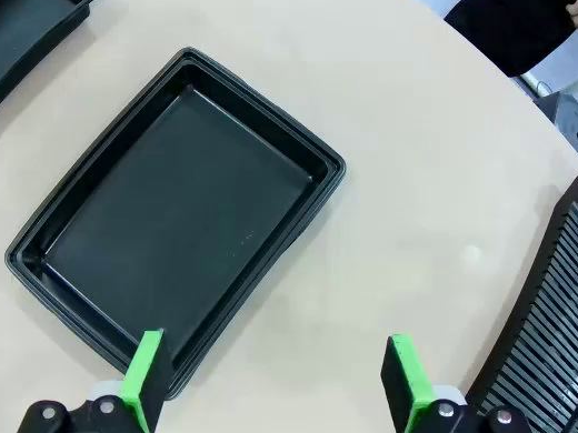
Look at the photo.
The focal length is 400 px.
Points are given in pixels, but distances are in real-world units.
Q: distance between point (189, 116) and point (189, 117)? around 0.001 metres
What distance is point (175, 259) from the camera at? around 0.253 metres
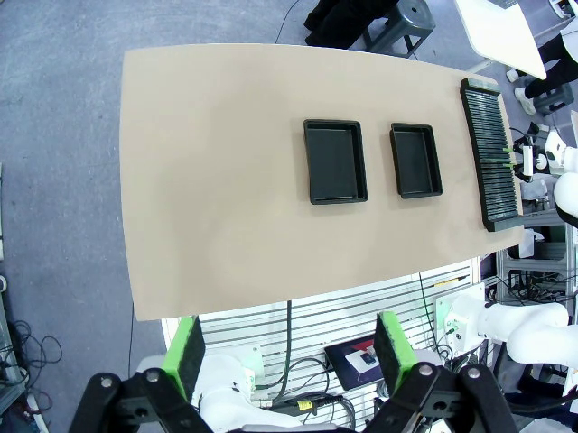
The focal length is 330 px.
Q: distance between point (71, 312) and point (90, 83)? around 1.144 metres
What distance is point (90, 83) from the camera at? around 1.326 metres
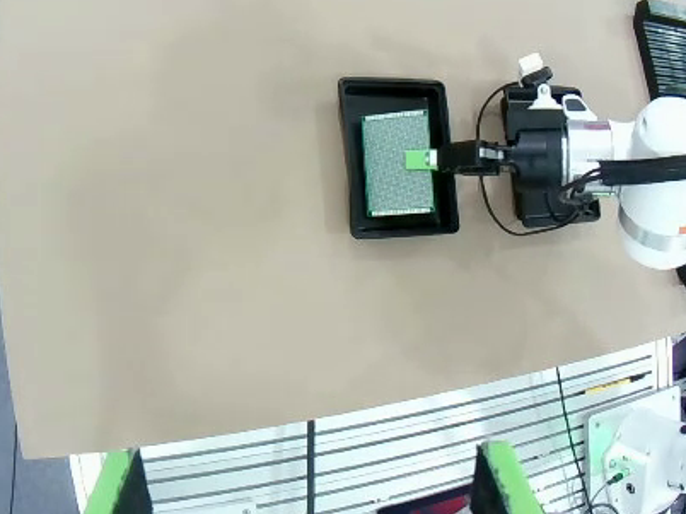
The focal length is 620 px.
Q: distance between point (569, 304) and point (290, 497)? around 0.472 metres
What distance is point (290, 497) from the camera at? around 0.810 metres
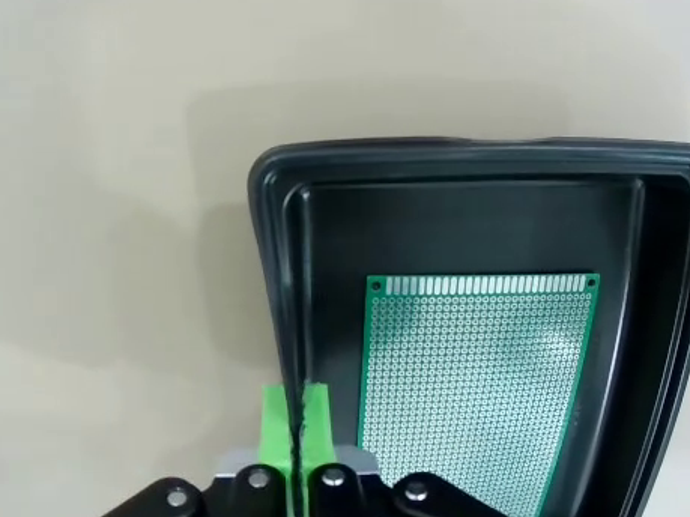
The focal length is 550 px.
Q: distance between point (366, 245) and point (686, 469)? around 0.203 metres
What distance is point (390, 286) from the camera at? around 0.164 metres
